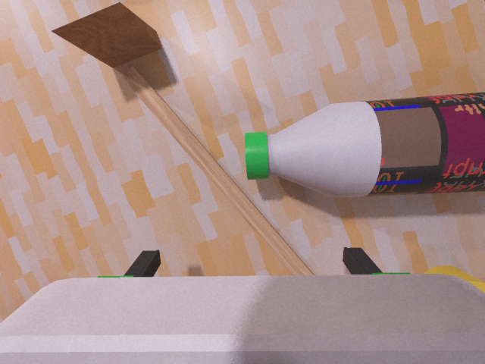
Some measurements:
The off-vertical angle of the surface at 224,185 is 90°.
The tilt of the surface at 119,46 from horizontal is 90°.
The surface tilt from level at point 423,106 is 46°.
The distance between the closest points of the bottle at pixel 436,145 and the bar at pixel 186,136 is 0.8 inches.
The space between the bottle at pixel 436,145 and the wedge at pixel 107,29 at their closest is 3.6 inches.
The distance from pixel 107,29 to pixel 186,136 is 3.1 inches.
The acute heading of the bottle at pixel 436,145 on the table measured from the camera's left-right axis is 3°.
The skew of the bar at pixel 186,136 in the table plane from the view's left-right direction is 49°.
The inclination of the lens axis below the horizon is 83°.
